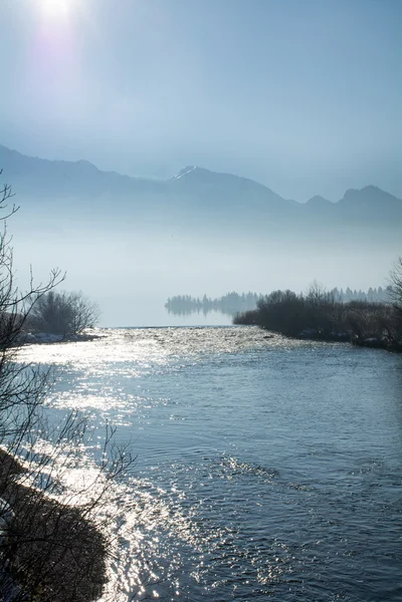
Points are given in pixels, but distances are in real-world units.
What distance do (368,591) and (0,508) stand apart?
5.89 metres

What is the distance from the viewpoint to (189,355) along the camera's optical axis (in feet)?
148

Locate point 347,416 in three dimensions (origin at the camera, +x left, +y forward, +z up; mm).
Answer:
(-5744, 21125, -4560)

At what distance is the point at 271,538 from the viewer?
10.4 metres

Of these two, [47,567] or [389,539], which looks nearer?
[47,567]

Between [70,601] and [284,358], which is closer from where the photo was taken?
[70,601]

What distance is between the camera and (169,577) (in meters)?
8.93

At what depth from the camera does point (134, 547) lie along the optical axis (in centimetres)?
992

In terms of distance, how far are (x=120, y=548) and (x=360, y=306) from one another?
222 feet

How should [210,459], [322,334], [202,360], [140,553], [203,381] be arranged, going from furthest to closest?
[322,334] → [202,360] → [203,381] → [210,459] → [140,553]

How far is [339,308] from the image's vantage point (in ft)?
234

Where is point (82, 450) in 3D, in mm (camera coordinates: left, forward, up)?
(3405, 15508, -4333)

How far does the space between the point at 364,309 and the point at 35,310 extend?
43.4 m

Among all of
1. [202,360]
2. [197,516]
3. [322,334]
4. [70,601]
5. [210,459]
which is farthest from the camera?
[322,334]

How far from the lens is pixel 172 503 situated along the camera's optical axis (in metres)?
12.2

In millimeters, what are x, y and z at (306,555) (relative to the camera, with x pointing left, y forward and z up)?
(-1900, 9727, -4608)

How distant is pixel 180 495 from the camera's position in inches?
500

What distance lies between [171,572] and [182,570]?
200mm

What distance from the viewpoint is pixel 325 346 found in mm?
52906

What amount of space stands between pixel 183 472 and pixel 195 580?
18.1 feet

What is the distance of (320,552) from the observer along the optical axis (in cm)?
984

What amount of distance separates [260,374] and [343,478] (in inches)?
772

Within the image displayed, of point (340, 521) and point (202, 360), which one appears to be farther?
point (202, 360)
